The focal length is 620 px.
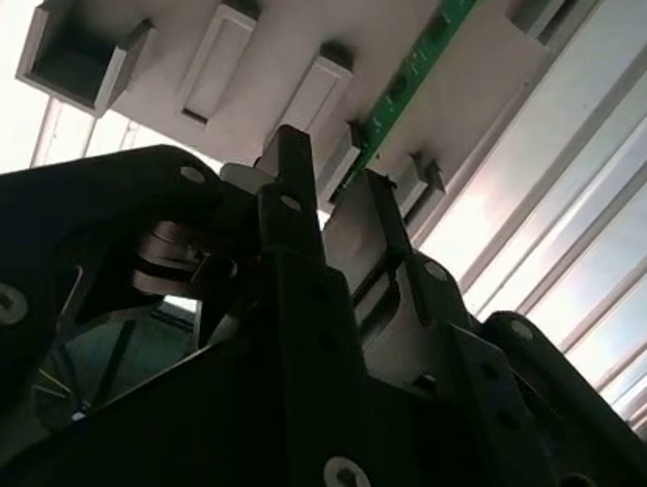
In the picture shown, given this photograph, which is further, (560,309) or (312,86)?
(560,309)

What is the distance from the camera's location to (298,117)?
0.284m

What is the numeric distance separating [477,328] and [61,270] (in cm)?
8.0

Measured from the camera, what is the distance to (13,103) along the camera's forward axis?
0.964ft

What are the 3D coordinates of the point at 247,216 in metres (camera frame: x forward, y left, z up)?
(0.119, 0.015, 0.005)

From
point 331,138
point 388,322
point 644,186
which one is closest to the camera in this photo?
point 388,322

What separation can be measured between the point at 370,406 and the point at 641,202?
0.973 ft

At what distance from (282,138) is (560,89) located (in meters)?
0.192

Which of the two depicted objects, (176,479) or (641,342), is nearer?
(176,479)

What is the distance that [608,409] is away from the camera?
0.371ft

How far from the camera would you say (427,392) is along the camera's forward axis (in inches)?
3.86

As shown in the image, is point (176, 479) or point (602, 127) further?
point (602, 127)

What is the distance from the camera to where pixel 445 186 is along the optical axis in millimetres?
315

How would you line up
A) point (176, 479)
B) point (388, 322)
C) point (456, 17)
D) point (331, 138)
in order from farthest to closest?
point (331, 138) → point (456, 17) → point (388, 322) → point (176, 479)

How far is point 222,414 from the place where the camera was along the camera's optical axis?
0.076 meters

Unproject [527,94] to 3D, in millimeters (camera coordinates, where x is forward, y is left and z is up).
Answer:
(293, -96, 70)

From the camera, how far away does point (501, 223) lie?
33.5 cm

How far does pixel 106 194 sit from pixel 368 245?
0.205 feet

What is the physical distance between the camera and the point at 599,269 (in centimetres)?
35.1

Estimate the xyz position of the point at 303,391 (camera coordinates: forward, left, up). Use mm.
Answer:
(75, 3, -18)

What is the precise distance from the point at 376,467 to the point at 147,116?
0.253 meters

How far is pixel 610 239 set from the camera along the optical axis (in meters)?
0.340

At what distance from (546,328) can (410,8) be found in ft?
0.687
